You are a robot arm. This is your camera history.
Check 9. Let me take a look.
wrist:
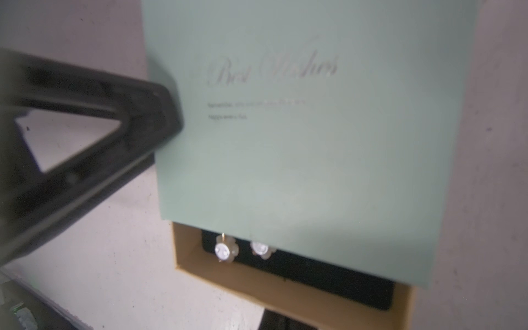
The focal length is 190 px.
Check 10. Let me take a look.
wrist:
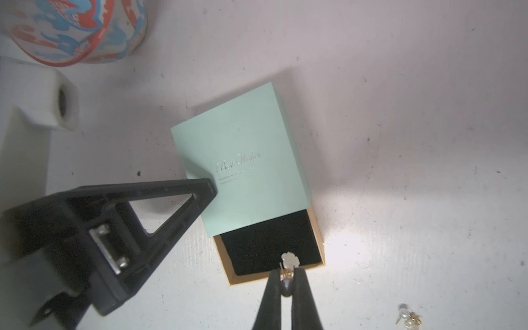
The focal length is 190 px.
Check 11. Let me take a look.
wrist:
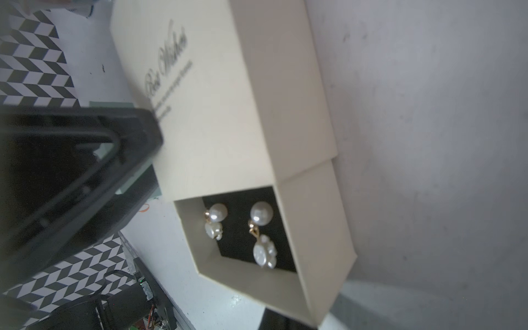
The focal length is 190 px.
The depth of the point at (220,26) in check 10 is 166 mm.
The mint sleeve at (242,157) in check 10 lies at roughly 144 mm from the camera.
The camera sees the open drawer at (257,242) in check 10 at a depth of 173 mm.
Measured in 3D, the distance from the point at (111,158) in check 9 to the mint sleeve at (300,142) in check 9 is 60 mm.
